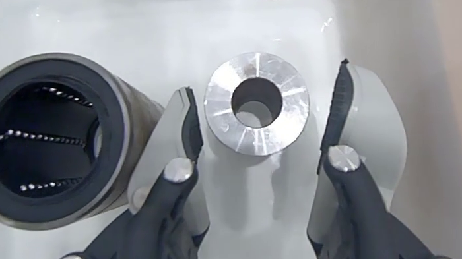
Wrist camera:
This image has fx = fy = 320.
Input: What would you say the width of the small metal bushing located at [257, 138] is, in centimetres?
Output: 3.8
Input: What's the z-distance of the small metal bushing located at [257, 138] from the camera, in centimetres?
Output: 11.2
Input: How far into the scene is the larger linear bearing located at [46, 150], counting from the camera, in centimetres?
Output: 11.3
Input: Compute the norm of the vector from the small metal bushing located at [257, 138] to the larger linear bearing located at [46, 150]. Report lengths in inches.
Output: 3.0
